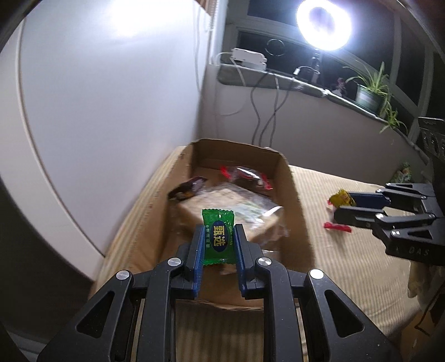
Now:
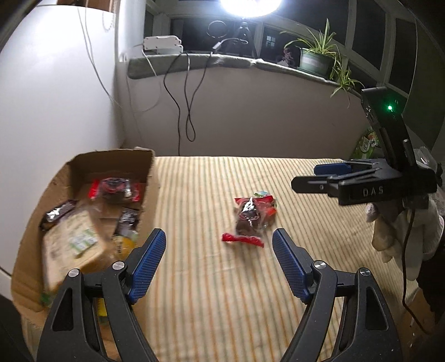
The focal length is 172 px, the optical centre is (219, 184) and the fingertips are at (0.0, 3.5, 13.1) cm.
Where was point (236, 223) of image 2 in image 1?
[331, 217]
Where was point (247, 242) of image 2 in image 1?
[340, 229]
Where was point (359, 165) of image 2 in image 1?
[400, 198]
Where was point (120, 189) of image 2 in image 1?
[254, 177]
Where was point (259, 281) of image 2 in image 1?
[346, 257]
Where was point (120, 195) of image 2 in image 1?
[254, 183]
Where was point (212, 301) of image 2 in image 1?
[325, 266]
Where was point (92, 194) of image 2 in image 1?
[226, 176]
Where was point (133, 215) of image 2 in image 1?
[270, 200]
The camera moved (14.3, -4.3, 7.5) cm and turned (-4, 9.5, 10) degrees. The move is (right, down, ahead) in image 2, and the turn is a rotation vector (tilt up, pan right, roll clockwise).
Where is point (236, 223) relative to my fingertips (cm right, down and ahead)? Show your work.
Same point in image 1: (331, 217)
Lens distortion: too large to triangulate
Estimated depth: about 20.5 cm
Right of the camera = (x - centre x) * depth / focal length = (236 - 219) * 20.5 / 172 = 2.0 cm
Down from the camera = (y - centre y) * depth / focal length = (223 - 184) * 20.5 / 172 = 4.6 cm
Offset = (right, down, depth) - fingertips = (2.0, 4.6, 20.5) - (0.0, 3.5, 13.1) = (2.0, 1.1, 7.4) cm
Between the fingers? no
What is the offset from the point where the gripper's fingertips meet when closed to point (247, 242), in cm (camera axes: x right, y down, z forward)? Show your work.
Same point in image 1: (340, 229)
Lens distortion: too large to triangulate
Estimated depth: about 19.7 cm
Right of the camera: about 3.4 cm
Down from the camera: about 6.9 cm
Offset = (right, down, depth) - fingertips = (3.4, 6.9, 19.7) - (0.0, 3.5, 13.1) = (3.4, 3.4, 6.6) cm
Between the fingers? no
